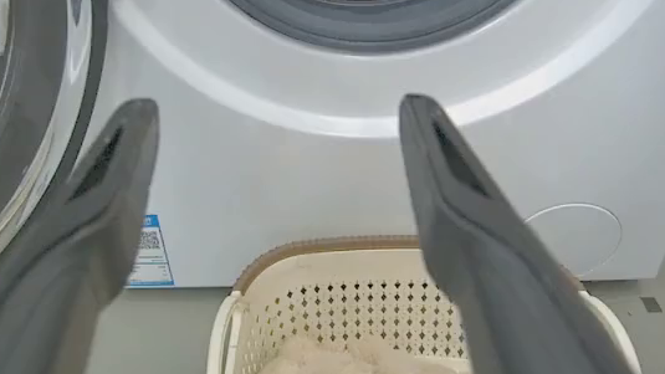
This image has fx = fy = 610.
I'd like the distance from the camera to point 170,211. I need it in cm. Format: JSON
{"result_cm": 62.0}
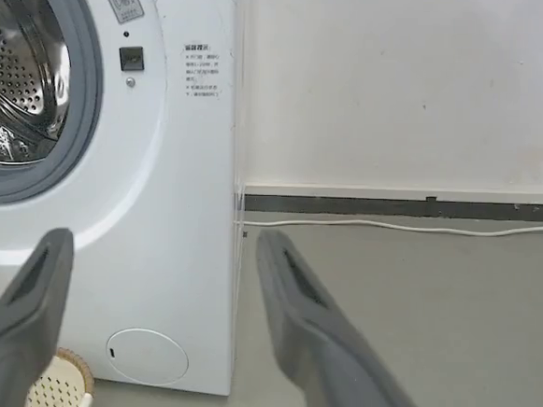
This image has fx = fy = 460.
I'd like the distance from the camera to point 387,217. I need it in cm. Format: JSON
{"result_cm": 110.3}
